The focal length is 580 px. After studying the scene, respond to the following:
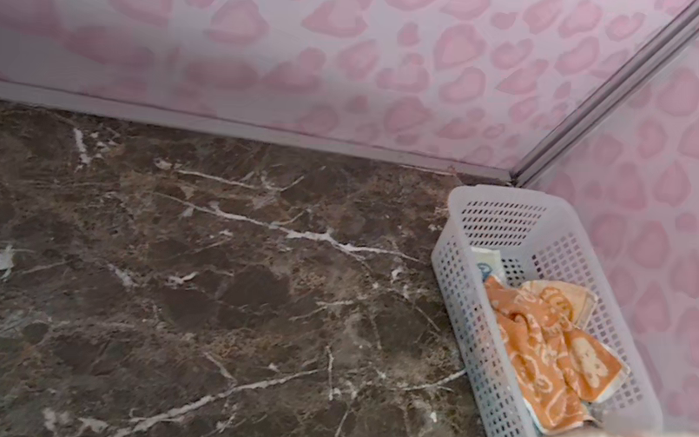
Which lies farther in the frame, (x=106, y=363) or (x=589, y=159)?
(x=589, y=159)

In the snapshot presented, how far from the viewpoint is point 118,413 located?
54.3 centimetres

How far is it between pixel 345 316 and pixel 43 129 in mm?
333

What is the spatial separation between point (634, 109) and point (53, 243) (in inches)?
29.93

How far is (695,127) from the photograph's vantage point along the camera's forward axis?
75.9 cm

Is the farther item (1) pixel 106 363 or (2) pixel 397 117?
(2) pixel 397 117

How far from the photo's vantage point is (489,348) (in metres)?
0.659

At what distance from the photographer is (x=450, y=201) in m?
0.713

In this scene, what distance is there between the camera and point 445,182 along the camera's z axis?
0.893 metres

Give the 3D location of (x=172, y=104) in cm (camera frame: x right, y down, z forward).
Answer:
(-18.9, -12.2, 73.9)

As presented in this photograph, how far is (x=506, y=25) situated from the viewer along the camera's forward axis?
72.7 cm

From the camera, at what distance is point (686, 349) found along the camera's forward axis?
0.759 m

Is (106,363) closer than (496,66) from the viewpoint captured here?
Yes

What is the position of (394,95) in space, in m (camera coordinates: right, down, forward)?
(0.066, -0.155, 0.796)

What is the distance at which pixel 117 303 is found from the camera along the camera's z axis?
588mm

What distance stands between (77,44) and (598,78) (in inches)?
26.41

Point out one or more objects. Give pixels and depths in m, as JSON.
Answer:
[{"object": "orange towel", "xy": [546, 351], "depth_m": 0.682}]

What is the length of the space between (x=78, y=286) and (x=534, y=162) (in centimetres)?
70.4
